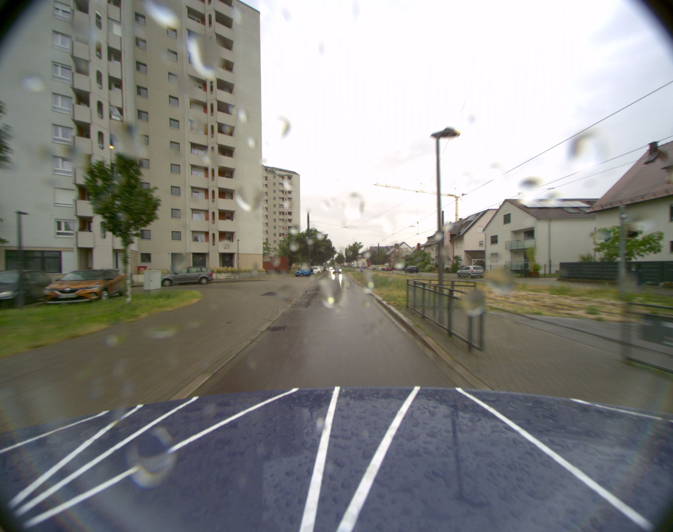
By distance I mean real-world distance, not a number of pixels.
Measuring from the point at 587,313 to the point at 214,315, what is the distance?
11.7 m

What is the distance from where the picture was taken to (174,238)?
27902mm

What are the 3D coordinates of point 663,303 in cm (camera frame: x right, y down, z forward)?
(1210, 130, 879)

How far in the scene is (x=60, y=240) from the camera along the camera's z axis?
65.3 ft

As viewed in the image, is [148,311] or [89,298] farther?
[89,298]

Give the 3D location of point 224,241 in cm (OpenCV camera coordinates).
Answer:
(-1471, -357, 3066)

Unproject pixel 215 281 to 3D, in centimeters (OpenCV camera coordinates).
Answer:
(-1197, 131, 2307)

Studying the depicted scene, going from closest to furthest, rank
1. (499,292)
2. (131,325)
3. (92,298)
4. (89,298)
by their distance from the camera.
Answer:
(131,325) < (92,298) < (89,298) < (499,292)

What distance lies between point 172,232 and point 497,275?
39.6m

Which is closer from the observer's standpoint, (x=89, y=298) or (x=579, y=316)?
(x=579, y=316)

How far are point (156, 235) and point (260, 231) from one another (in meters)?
11.6

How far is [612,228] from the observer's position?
17.4 m

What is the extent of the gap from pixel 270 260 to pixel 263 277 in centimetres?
2489

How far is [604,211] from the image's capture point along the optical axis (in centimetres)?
2190

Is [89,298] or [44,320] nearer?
[44,320]

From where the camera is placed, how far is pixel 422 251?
62.9 metres

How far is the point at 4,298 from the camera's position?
30.9 ft

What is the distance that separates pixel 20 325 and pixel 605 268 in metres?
30.9

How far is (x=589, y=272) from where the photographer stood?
61.5 ft

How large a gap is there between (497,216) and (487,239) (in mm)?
4210

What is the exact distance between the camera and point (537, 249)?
1169 inches

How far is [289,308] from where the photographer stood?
961 centimetres

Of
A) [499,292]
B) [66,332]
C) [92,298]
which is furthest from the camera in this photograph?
[499,292]
